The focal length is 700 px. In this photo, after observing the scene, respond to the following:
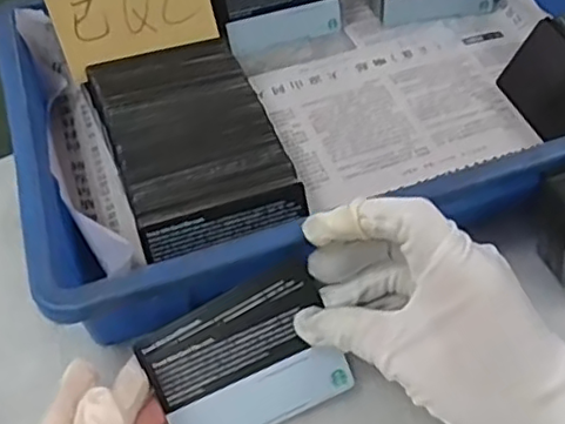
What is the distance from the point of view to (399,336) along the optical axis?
29.8cm

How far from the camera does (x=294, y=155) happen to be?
0.436 m

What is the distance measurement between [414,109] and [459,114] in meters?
0.030

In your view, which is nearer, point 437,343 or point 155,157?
point 437,343

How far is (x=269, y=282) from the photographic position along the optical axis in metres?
0.333

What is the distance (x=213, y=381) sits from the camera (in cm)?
32.5

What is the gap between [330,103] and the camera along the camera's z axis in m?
0.462

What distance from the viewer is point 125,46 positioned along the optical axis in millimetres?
419

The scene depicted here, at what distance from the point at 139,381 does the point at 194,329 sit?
33mm

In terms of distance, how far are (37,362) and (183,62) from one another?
18.7 cm

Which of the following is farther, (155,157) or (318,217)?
(155,157)

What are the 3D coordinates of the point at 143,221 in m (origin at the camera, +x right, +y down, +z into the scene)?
(-0.068, 0.004, 0.349)

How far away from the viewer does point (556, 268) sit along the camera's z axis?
37.8 centimetres

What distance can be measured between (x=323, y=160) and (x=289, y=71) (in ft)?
0.292

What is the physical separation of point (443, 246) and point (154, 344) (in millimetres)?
138

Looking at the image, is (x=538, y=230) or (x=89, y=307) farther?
(x=538, y=230)

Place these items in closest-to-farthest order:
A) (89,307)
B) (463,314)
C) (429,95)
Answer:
(463,314), (89,307), (429,95)

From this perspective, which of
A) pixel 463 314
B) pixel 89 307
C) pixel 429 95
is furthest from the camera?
pixel 429 95

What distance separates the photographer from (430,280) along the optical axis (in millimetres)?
285

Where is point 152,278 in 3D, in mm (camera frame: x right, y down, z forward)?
(-58, 30, 318)

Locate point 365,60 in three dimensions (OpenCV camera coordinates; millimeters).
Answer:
(59, -107, 488)

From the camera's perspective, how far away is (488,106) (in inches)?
17.79

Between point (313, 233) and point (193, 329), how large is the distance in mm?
70
